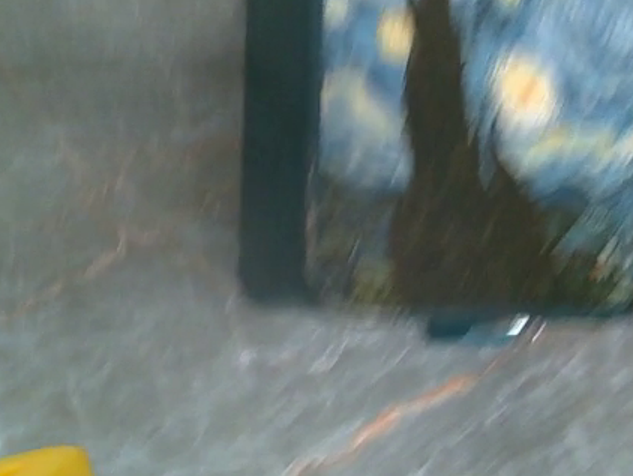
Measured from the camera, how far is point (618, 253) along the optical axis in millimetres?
161

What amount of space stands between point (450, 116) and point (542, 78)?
34mm

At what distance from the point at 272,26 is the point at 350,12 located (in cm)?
4.3

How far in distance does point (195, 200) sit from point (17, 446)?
3.45 inches

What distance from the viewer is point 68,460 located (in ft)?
0.295

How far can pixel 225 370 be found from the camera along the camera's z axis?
0.193 meters

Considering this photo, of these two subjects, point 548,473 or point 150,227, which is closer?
point 150,227

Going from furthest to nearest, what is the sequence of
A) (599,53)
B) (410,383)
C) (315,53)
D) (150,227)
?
1. (410,383)
2. (150,227)
3. (599,53)
4. (315,53)

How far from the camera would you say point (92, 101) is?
189mm

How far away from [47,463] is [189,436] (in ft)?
0.344

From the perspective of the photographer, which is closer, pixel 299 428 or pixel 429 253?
pixel 429 253

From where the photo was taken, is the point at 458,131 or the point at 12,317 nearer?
the point at 458,131

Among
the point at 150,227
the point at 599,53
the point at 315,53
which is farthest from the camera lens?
the point at 150,227

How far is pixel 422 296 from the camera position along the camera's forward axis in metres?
0.137

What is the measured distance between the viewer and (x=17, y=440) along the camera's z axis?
0.559ft

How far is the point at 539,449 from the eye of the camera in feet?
0.766

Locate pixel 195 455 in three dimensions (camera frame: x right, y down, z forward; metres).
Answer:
(-0.038, 0.068, 0.186)

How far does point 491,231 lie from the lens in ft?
0.479

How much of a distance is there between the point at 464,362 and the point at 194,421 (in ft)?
0.340

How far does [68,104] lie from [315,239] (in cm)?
10.2

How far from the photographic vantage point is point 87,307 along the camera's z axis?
0.181 metres

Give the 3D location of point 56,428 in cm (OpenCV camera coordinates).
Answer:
(-7.4, 5.5, 17.4)

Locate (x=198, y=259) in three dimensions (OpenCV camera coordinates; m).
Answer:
(-0.038, 0.007, 0.194)
